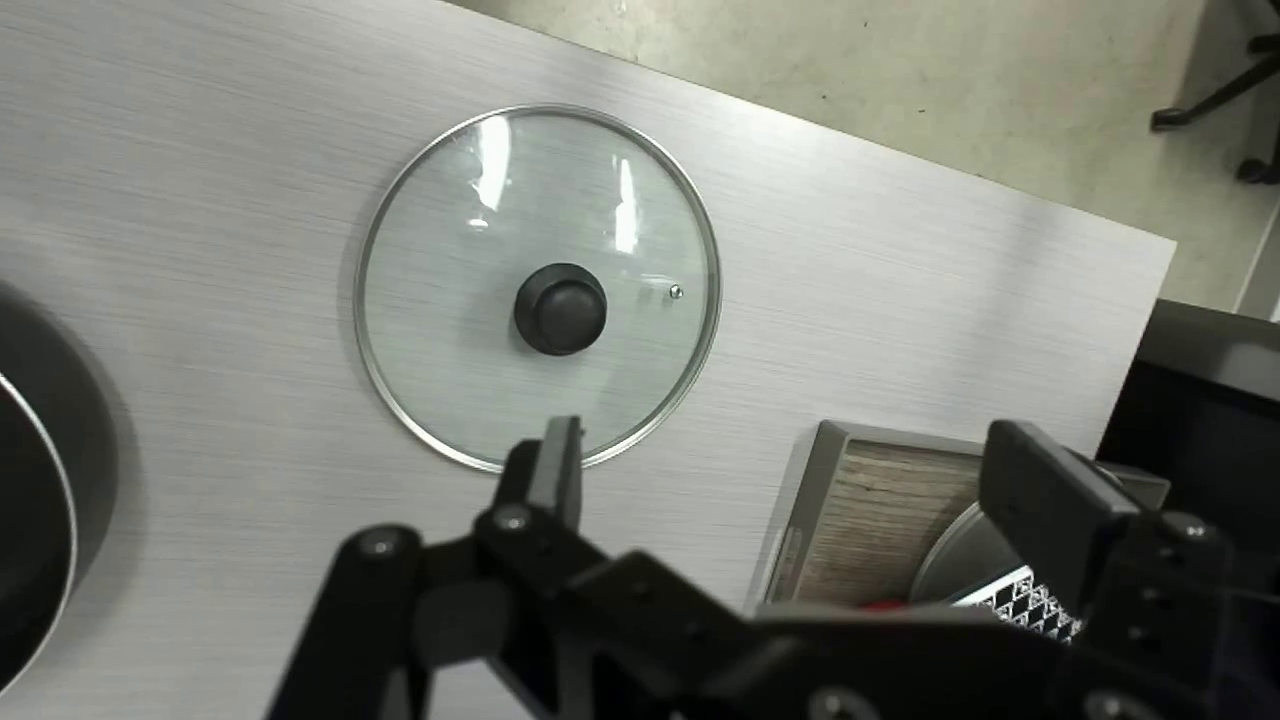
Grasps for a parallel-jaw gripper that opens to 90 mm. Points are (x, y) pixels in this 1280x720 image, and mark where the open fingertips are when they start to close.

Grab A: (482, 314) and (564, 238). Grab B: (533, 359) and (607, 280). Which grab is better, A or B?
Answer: B

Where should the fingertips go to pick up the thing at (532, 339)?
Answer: [[515, 352], [596, 260]]

